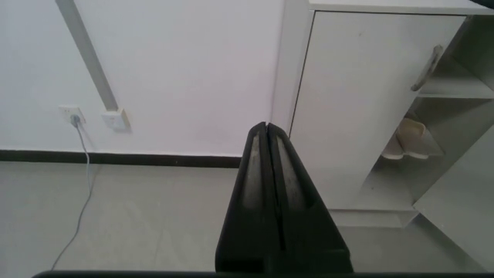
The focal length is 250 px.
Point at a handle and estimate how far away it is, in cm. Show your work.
Position in the image: (427, 68)
Edge pixels: (416, 90), (441, 46)
Span in pixels = sqrt((441 - 416)^2 + (90 - 46)^2) = 51 px
Actual span: about 8.8 cm
Distance = focal length * actual span / span in pixels = 250 * 8.8 / 51 = 43.1 cm
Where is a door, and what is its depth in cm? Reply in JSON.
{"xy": [362, 100], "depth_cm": 52.4}
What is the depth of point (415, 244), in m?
0.945
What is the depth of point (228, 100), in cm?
88.5
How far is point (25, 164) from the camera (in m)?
1.134
